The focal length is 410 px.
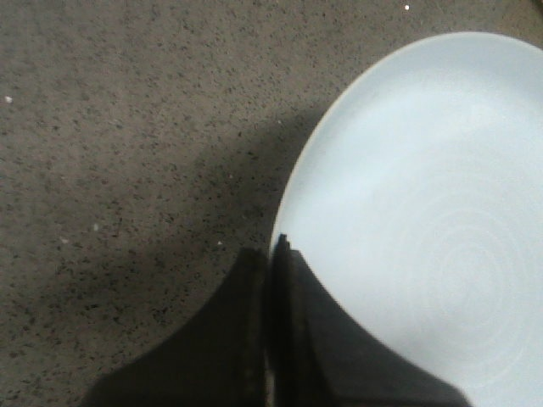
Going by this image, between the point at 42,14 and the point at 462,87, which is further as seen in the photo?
the point at 42,14

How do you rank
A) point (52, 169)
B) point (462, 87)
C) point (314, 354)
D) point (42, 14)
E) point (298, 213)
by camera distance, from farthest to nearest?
point (42, 14), point (52, 169), point (462, 87), point (298, 213), point (314, 354)

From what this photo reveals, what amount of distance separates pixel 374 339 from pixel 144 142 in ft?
0.63

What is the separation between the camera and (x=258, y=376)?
0.07m

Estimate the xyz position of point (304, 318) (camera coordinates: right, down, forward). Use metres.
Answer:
(0.006, 0.027, 0.083)

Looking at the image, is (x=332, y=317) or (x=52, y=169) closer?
(x=332, y=317)

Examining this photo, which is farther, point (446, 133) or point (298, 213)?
point (446, 133)

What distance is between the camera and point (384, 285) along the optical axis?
0.17 meters

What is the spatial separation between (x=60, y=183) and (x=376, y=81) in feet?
0.54

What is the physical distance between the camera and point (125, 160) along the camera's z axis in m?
0.23

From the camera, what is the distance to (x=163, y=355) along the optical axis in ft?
0.22

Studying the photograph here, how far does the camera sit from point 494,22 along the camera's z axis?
1.189 ft

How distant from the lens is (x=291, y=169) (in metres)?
0.26

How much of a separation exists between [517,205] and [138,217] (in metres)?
0.18

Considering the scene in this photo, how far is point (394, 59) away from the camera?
15.9 centimetres

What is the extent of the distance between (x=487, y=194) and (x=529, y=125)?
39 mm

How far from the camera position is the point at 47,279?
20.1cm

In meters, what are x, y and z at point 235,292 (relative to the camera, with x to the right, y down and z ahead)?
(-0.008, 0.024, 0.094)

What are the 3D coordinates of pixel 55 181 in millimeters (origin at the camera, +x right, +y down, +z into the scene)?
(-112, -1, 216)

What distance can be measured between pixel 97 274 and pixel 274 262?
0.12 meters

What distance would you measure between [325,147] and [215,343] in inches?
3.93

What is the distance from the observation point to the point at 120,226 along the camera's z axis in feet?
0.71

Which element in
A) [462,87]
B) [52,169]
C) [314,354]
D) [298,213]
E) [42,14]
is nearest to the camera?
[314,354]
